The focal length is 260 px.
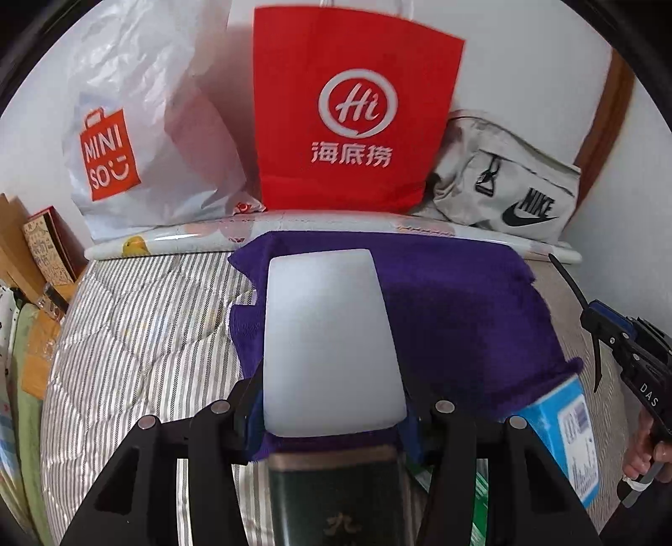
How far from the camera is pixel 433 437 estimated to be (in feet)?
0.211

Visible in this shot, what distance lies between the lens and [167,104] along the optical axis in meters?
0.151

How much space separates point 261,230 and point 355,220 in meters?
0.106

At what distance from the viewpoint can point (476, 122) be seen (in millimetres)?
258

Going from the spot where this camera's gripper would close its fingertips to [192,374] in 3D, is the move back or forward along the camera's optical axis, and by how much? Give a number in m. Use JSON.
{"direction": "forward", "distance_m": 0.072}

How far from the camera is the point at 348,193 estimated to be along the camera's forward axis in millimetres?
322

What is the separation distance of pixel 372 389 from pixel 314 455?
0.078m

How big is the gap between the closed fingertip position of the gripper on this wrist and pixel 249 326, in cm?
8.9

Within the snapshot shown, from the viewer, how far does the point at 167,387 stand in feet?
0.622

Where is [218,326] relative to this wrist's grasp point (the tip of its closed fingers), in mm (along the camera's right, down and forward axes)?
(-111, 0, 103)

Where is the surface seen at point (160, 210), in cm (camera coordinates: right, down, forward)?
(-19.5, -9.1, 23.5)

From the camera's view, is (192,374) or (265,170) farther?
(265,170)

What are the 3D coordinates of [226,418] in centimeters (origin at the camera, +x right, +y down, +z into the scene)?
(-3.3, 4.0, 6.8)

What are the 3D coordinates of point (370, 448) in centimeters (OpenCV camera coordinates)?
(2.3, 9.4, 13.3)

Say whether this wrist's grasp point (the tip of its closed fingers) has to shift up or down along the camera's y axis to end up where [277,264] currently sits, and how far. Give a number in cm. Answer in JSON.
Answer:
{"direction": "up", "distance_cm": 4.7}

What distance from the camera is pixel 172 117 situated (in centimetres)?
16.5

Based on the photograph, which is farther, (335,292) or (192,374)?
(192,374)

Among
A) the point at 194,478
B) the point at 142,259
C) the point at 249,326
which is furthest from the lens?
the point at 142,259

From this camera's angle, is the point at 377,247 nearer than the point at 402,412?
No

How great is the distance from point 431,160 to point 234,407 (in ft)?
1.117

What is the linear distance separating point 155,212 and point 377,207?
28.7 cm

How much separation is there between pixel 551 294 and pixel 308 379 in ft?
1.452

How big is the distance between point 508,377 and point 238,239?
33.5cm

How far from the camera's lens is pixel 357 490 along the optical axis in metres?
0.115

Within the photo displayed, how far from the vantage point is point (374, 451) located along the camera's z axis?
13.1 centimetres

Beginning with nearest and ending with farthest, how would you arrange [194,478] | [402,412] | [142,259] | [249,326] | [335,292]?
[194,478] → [402,412] → [335,292] → [249,326] → [142,259]

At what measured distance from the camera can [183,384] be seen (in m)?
0.195
